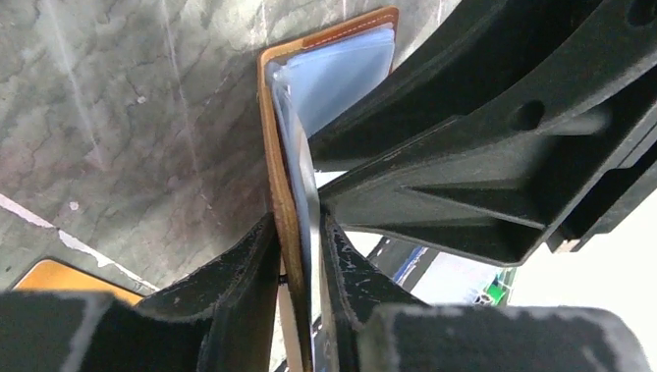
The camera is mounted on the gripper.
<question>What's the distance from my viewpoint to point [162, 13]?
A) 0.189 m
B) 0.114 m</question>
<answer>B</answer>
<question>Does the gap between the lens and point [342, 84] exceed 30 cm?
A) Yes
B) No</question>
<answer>B</answer>
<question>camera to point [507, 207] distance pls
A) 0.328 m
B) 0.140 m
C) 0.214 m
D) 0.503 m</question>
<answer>B</answer>
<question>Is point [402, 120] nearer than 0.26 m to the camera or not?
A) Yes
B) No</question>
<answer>A</answer>
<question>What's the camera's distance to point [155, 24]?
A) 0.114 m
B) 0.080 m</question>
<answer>A</answer>
